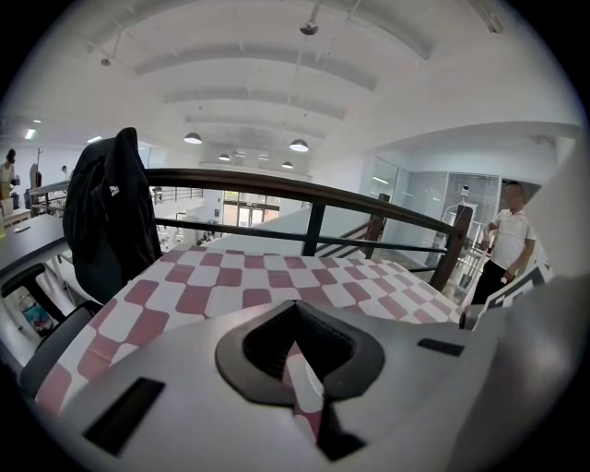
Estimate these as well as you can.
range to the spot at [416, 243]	2.80 metres
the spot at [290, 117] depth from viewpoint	3.48 metres
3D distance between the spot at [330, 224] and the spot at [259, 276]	1.92 metres
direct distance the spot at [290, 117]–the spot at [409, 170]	3.75 metres
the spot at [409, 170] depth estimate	2.93 metres
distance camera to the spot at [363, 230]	2.29 metres
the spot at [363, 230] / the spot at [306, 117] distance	3.68 metres
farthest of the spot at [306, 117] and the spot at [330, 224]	the spot at [306, 117]
